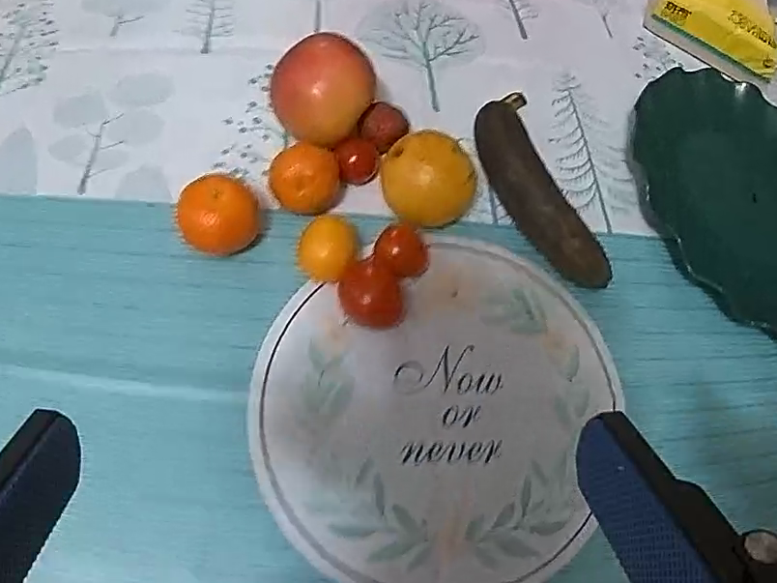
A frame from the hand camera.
Operator: 22mm wide hole, the big orange at x=219, y=210 pass or not
Write 1 for yes and 0 for no.
Robot: 0
Operator: What is the distance between the big orange at x=219, y=210 and the green plate at x=751, y=210, measured point to point? (Unit: millimeters)
Robot: About 382mm apart.
Operator: Would you mind estimating how wide the red apple at x=322, y=83 is? (Unit: millimeters)
Robot: Approximately 58mm.
Operator: Give your best guess for how wide the small reddish fruit at x=370, y=293 is. (Unit: millimeters)
Robot: Maybe 32mm.
